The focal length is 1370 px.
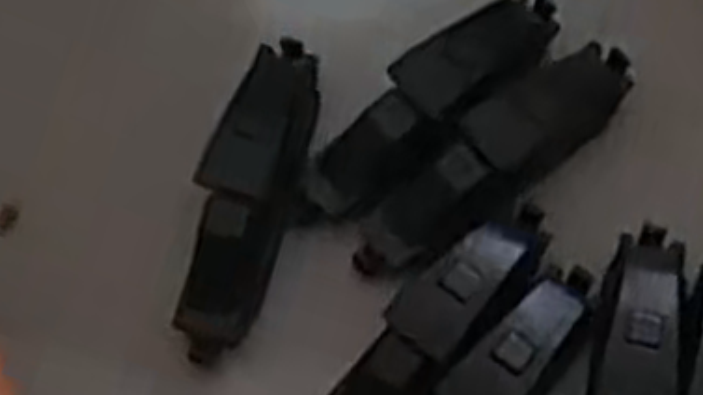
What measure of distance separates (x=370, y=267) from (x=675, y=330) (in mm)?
76

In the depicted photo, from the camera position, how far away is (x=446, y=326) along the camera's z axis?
31.1cm

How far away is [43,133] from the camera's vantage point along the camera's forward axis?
0.36m

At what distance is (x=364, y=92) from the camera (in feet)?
1.11

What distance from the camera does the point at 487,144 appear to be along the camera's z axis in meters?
0.32

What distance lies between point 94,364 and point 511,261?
10.8 cm

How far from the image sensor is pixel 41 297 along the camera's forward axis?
0.35 meters

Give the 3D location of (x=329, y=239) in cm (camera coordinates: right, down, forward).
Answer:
(-0.6, 1.0, 34.0)

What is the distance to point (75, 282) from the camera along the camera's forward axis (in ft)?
1.15

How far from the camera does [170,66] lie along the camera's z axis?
359 mm

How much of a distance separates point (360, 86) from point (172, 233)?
0.202ft

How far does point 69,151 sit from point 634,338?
0.499 feet

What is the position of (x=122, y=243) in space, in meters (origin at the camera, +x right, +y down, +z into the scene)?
(-0.059, 0.012, 0.353)

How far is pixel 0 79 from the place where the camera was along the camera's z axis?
362 mm

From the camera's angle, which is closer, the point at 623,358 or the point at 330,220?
the point at 623,358

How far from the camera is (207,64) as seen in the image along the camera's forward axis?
1.171 ft

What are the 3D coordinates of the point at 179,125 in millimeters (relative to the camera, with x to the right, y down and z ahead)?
(-44, -18, 356)

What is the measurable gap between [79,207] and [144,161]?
0.02 meters

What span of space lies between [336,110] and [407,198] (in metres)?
0.03

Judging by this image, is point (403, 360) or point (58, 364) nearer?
point (403, 360)

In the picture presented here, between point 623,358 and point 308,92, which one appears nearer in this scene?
point 623,358
